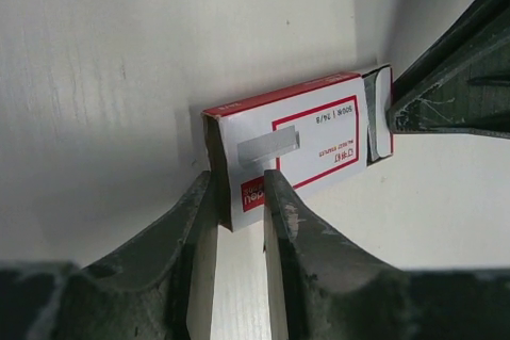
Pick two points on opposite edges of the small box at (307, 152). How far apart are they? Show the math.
Actual size ~ 4.0 cm
Opposite edges: (289, 86), (318, 190)
Size in pixels = sqrt((318 - 289)**2 + (190 - 86)**2) = 108 px
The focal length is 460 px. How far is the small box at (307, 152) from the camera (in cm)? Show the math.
Distance from the camera = focal length * actual size / size in pixels = 460 * 4.0 / 108 = 17.0 cm
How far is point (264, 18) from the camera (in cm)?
15.6
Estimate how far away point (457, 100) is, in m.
0.17
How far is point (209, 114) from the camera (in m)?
0.14
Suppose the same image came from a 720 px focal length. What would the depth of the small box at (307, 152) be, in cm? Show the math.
Distance from the camera = focal length * actual size / size in pixels = 720 * 4.0 / 108 = 26.7 cm
